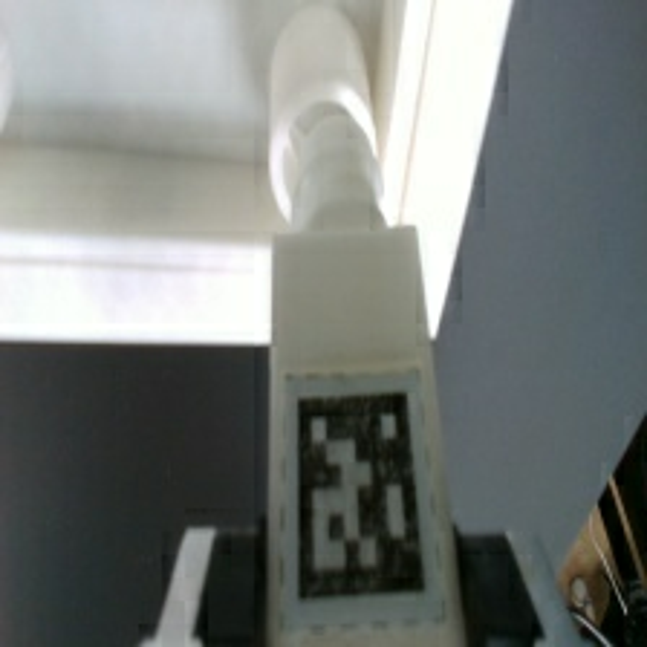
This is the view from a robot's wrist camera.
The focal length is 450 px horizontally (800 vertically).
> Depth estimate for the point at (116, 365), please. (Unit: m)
It's about 0.209 m away.
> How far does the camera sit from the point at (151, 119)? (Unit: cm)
Estimated at 15.5 cm.
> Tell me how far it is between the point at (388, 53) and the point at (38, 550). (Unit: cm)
Somewhere around 25.8 cm.
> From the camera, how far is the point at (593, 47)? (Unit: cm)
The camera is 16.2 cm from the point at (593, 47).
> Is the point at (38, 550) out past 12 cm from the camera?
Yes.
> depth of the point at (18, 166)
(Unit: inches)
About 6.0 in from the camera.
